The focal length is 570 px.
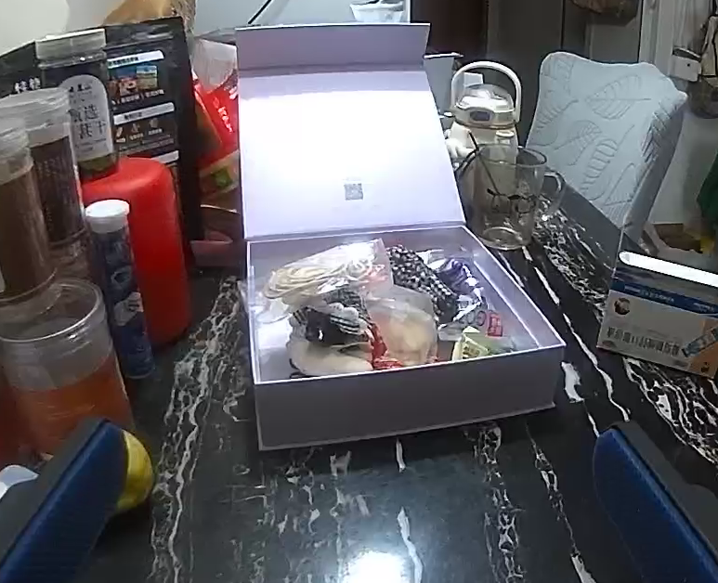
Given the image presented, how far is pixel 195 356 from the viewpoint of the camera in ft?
1.568

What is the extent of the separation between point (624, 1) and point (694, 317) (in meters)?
2.119

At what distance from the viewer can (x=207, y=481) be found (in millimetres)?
357

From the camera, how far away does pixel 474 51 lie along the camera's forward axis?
12.689ft

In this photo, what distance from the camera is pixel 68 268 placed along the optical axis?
1.207 ft

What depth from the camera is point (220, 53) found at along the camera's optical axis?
28.07 inches

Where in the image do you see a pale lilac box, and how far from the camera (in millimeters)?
(405, 382), 377 millimeters

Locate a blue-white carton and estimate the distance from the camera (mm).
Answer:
(674, 317), 434 mm

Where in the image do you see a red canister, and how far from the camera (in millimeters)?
[136, 242], 430 millimeters

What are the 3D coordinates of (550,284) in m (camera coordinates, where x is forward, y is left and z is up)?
(0.592, -0.206, 0.006)

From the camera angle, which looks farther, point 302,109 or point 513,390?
point 302,109

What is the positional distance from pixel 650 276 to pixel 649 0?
75.85 inches

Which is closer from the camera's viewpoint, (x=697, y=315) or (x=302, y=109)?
(x=697, y=315)

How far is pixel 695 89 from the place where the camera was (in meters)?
1.894

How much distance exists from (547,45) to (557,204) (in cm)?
288.1

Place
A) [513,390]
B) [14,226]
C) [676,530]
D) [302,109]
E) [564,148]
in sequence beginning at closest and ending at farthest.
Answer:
[676,530], [14,226], [513,390], [302,109], [564,148]

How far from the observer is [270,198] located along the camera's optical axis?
0.562 meters

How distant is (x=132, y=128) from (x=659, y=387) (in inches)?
21.05

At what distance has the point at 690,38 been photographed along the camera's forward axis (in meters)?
1.811

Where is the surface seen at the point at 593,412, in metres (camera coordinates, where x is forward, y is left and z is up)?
(0.414, -0.183, -0.097)
